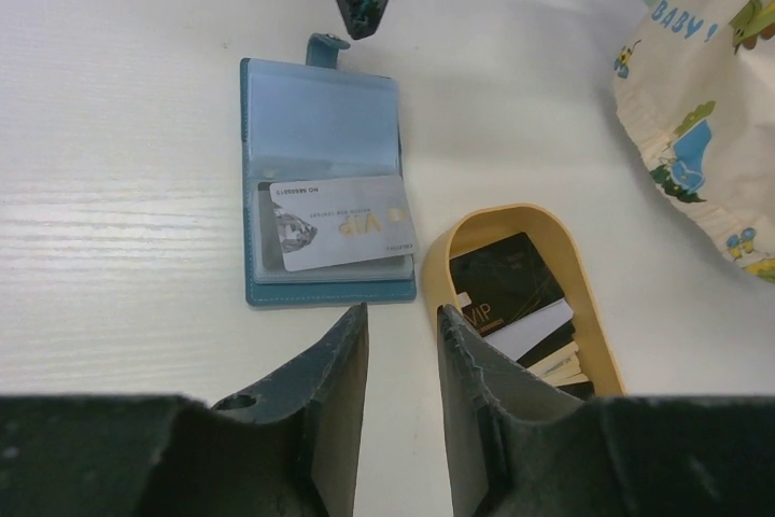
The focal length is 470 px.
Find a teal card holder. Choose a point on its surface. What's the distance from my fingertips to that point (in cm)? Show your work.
Where the fingertips would meet: pixel (401, 312), depth ≈ 15.0 cm
Teal card holder: pixel (319, 110), depth ≈ 29.5 cm
Forward = object depth - fingertip depth = 29.5 - 15.0 = 14.5 cm
Right of the fingertips ≈ -5.4 cm
Down from the fingertips ≈ -11.2 cm
Straight-line distance = √(forward² + right² + down²) = √(14.5² + (-5.4)² + (-11.2)²) = 19.1 cm
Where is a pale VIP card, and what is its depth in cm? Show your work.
Position in the image: (343, 221)
Opposite edges: (276, 228), (408, 208)
Size in pixels = √((408 - 276)² + (228 - 208)²) = 134 px
Real size ≈ 8.6 cm
Depth = focal length × real size / size in pixels = 470 × 8.6 / 134 = 30.2 cm
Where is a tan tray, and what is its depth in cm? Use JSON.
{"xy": [490, 225], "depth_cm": 31.1}
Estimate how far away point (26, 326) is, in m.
0.219
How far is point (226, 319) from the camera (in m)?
0.254
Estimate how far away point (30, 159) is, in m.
0.237
